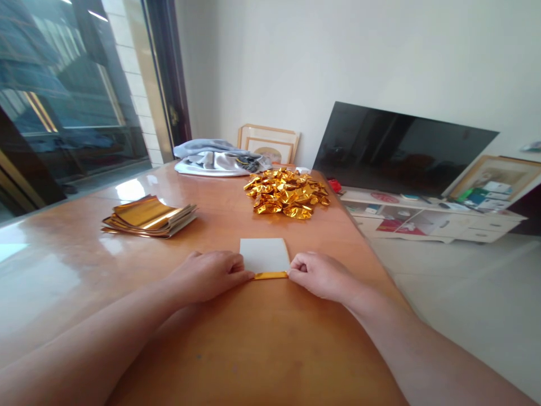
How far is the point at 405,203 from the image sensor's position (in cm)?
142.8

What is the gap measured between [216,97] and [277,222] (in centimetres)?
143.0

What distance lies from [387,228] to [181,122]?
2.00 metres

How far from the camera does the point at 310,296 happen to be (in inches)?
11.70

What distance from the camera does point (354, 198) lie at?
1.44m

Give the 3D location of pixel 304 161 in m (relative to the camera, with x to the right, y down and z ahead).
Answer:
(0.290, -0.454, 1.491)

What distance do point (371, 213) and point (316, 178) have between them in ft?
2.70

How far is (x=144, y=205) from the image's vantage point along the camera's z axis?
47.6 centimetres

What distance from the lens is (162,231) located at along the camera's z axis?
1.342 feet

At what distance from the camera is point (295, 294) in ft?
0.98

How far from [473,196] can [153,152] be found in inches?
116.90

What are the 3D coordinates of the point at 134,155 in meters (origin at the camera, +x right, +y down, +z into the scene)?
(-1.101, -0.512, 1.633)

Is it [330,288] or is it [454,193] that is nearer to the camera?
[330,288]

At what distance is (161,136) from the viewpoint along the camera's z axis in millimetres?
1323

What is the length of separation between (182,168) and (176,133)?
0.65m

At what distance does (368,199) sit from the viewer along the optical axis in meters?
1.44

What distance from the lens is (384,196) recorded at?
1513mm

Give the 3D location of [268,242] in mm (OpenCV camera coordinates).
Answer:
(-2, 123, 421)

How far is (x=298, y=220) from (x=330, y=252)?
18.3 cm
